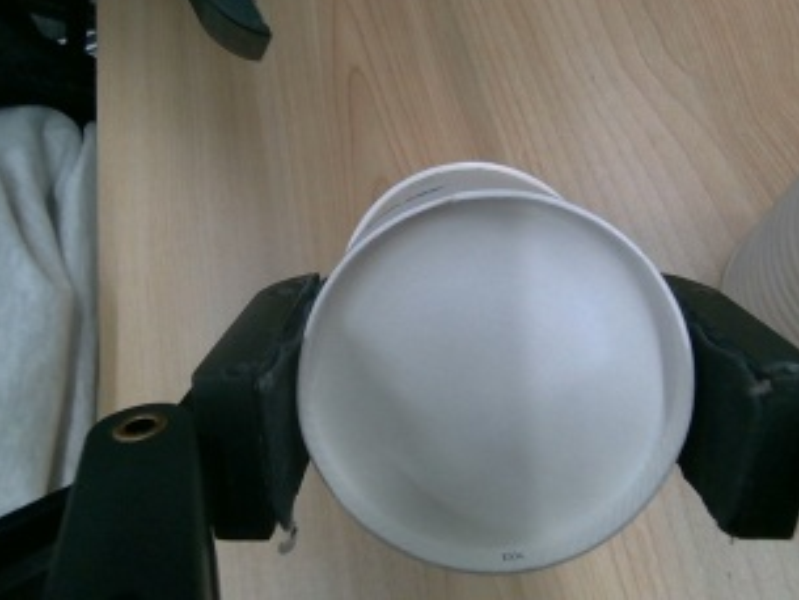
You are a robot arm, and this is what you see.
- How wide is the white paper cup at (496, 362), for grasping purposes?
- Looks like 50 mm.
